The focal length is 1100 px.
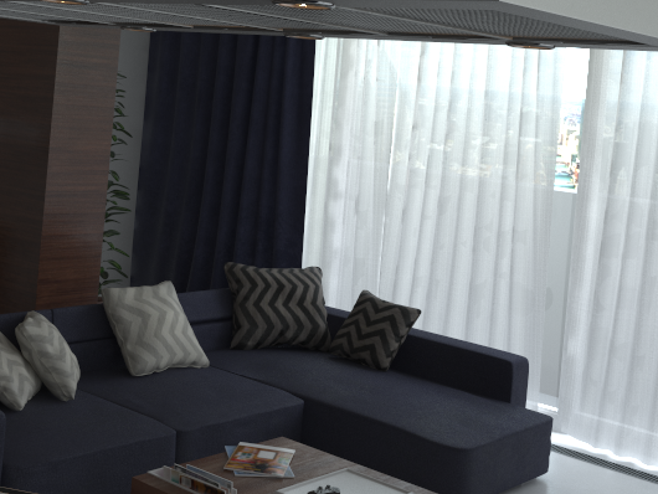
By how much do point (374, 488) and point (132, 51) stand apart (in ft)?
15.4

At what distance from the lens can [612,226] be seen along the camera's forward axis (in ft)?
19.1

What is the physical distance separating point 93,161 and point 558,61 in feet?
8.97

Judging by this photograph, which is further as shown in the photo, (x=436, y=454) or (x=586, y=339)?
(x=586, y=339)

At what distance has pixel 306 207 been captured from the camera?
7.24m

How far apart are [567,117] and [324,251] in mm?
1822

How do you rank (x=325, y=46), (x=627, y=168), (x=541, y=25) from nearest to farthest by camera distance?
(x=541, y=25), (x=627, y=168), (x=325, y=46)

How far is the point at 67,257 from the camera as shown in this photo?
641cm

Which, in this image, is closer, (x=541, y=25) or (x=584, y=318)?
(x=541, y=25)

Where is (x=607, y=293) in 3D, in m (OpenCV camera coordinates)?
(1.45, 0.23, 5.91)

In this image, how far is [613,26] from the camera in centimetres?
88

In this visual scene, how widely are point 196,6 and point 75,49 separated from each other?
5331mm

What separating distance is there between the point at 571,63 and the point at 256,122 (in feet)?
7.26

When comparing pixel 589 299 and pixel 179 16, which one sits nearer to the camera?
pixel 179 16

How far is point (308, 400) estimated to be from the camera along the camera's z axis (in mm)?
5322

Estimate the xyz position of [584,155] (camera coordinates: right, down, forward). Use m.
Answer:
(1.39, -0.50, 6.06)

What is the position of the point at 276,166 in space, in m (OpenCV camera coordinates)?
(-0.35, -0.53, 7.32)

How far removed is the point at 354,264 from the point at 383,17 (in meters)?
5.92

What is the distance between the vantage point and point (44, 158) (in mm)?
6196

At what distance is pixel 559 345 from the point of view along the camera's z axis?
6269mm

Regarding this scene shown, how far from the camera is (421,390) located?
5.56 metres

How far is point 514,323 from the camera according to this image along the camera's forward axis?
6286mm

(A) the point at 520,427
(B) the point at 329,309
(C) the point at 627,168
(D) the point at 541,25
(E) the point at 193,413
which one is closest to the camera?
(D) the point at 541,25
